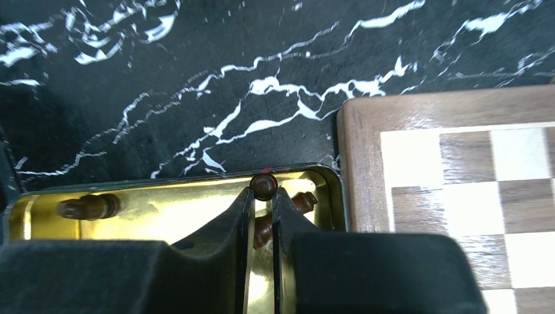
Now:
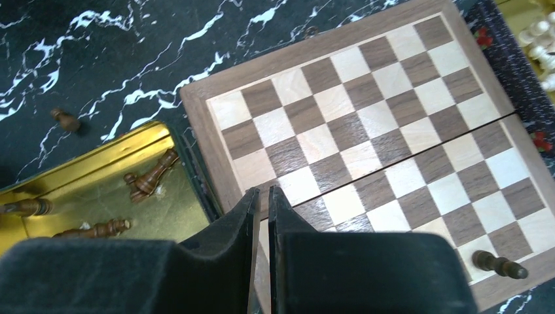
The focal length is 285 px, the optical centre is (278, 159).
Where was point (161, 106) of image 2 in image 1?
[299, 111]
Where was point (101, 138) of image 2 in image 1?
[204, 130]
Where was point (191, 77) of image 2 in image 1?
[352, 83]
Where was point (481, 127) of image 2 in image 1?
out of view
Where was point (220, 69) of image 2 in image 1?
[399, 84]
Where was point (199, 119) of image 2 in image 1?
[363, 159]
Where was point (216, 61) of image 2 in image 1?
[396, 70]
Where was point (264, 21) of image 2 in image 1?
[482, 32]
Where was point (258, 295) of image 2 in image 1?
out of view
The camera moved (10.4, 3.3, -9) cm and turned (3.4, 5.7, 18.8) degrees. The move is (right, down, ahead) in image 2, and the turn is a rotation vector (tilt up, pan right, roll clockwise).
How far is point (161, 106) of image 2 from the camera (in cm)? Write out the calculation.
Same point in image 1: (299, 111)
Lens distortion: small
With the camera's turn undone = (299, 111) rotated by (-3.4, -5.7, -18.8) degrees = (257, 128)
Parallax in x = 257 - 161 = 96 px
Pixels from centre = 257 - 278 = -21 px
Depth = (focal length · move right - pixels from centre · move ahead) / parallax = (285 · 10.4 - (-21) · (-9)) / 96 = (2964 - 189) / 96 = 2775 / 96 = 28.9 cm
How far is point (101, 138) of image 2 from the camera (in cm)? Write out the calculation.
Same point in image 1: (204, 130)
Lens distortion: small
With the camera's turn undone = (204, 130) rotated by (-3.4, -5.7, -18.8) degrees = (171, 177)
Parallax in x = 171 - 101 = 70 px
Pixels from centre = 171 - 278 = -107 px
Depth = (focal length · move right - pixels from centre · move ahead) / parallax = (285 · 10.4 - (-107) · (-9)) / 70 = (2964 - 963) / 70 = 2001 / 70 = 28.6 cm
